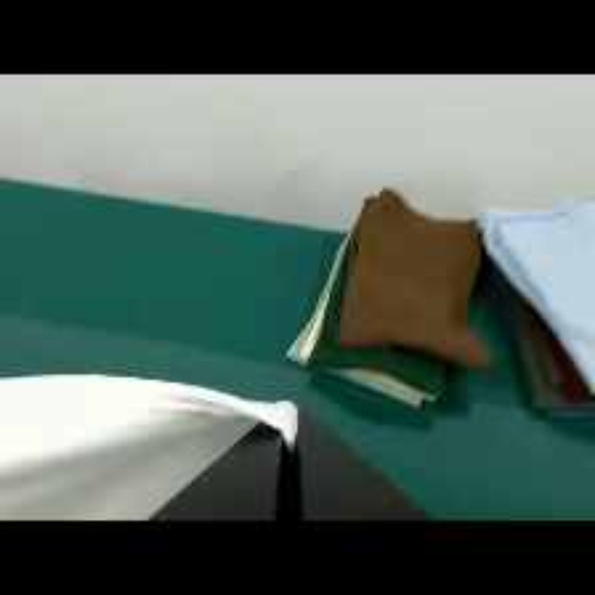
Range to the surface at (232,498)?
about 112 mm
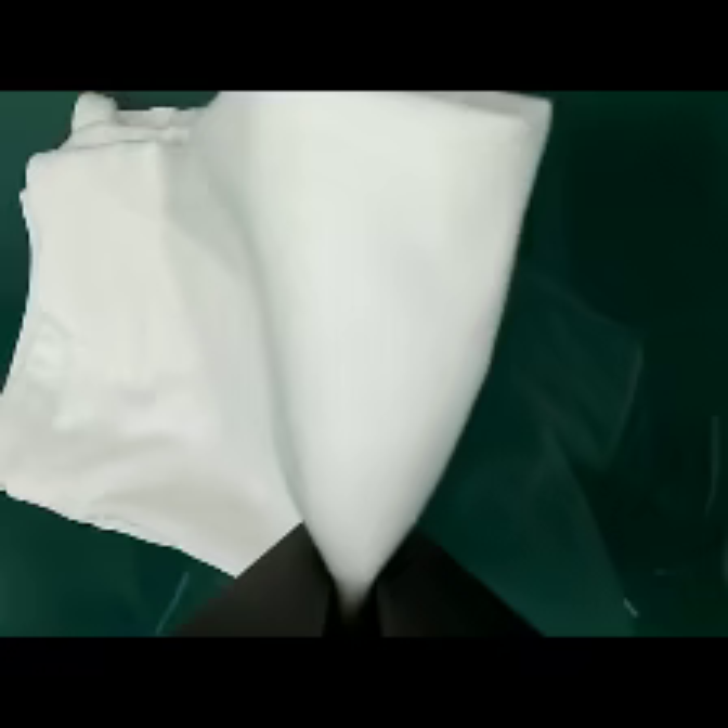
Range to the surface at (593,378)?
about 283 mm
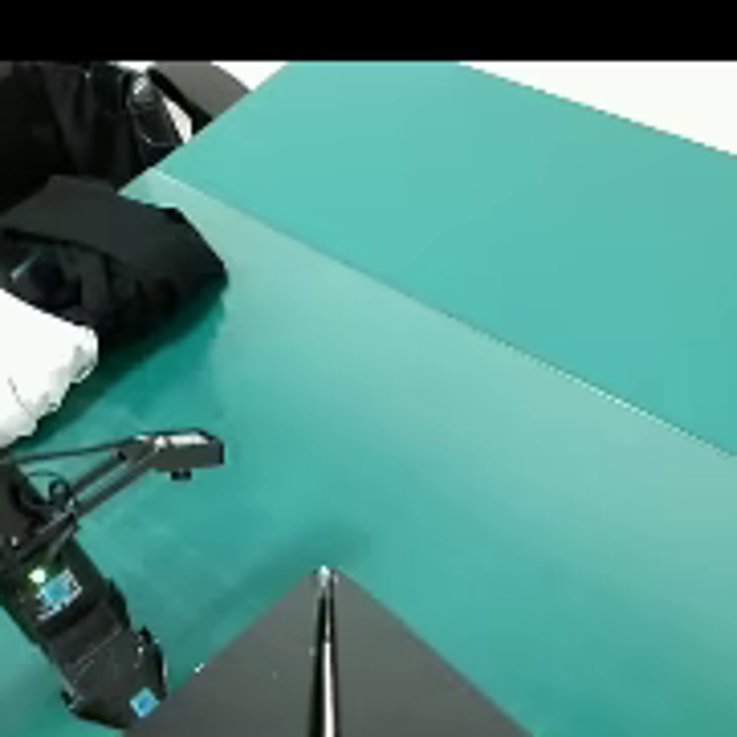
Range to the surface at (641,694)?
about 582 mm
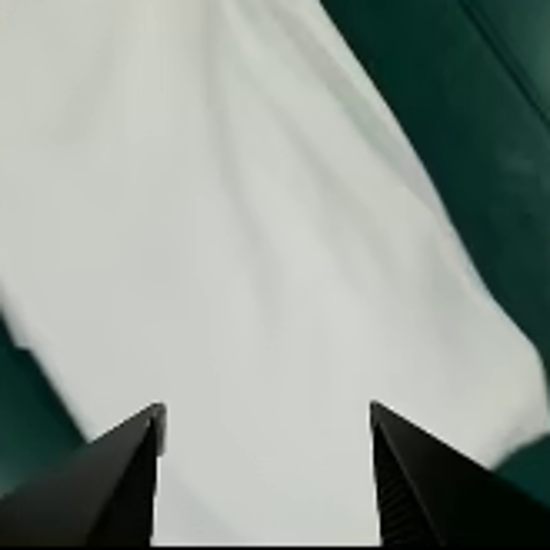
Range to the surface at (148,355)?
about 353 mm
